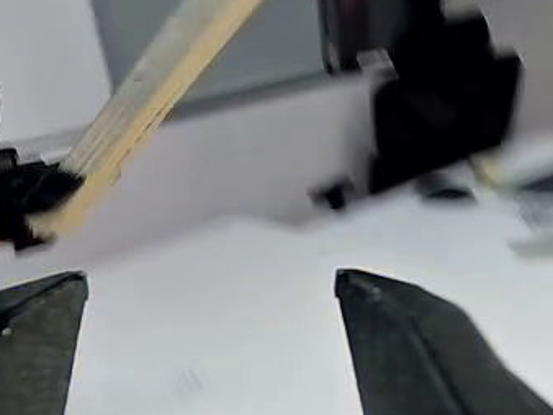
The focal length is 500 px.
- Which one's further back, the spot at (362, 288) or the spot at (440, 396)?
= spot at (362, 288)
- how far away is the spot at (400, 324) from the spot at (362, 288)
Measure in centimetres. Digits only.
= 1.8
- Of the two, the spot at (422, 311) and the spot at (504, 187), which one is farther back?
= spot at (504, 187)
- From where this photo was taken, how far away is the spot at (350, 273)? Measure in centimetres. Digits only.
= 10.0
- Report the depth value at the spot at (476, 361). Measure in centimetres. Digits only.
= 6.5
